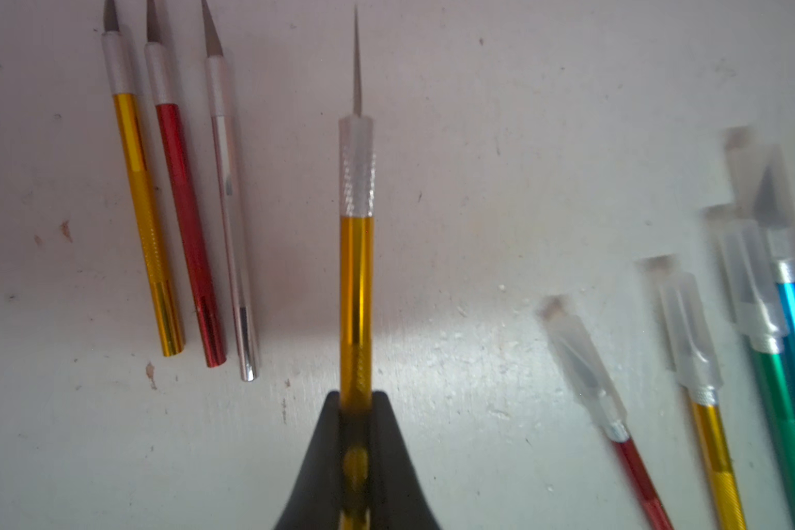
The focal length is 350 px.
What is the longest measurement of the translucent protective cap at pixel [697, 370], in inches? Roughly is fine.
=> About 2 in
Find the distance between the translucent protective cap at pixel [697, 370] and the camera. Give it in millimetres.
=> About 136 mm
